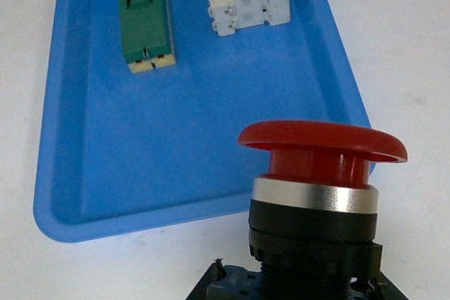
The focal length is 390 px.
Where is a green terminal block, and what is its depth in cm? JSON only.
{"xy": [143, 13], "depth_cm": 36.5}
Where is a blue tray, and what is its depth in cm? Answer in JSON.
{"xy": [141, 153], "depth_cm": 33.5}
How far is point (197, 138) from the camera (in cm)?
33.4
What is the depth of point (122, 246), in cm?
30.2
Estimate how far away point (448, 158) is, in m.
0.302
